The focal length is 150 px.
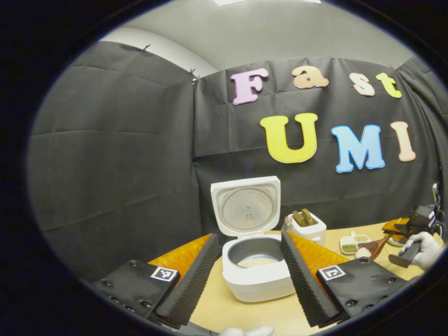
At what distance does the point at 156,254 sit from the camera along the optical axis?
689mm

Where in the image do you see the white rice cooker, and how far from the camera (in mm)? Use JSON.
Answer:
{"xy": [258, 279], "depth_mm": 267}

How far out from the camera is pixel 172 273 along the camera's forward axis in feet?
0.220

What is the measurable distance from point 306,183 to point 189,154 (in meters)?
0.820

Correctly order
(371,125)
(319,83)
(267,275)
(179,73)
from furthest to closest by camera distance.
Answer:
(179,73) → (319,83) → (371,125) → (267,275)

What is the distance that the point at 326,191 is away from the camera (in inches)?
28.27

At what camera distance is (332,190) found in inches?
27.61

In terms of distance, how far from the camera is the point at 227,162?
98.6 centimetres

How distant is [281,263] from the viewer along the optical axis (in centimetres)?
31.6

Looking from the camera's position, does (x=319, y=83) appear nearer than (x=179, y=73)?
Yes

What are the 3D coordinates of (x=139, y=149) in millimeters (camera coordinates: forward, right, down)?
(752, -487, -115)

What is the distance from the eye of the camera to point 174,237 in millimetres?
825

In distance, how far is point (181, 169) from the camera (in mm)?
990

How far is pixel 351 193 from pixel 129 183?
126.3 cm

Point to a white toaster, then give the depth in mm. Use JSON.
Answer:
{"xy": [309, 228], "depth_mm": 498}

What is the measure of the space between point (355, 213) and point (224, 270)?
848 millimetres

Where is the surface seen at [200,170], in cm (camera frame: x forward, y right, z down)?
(106.6, -16.8, 2.1)

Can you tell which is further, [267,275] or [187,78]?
[187,78]

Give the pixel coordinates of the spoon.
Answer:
(376, 247)

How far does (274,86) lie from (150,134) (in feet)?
2.948
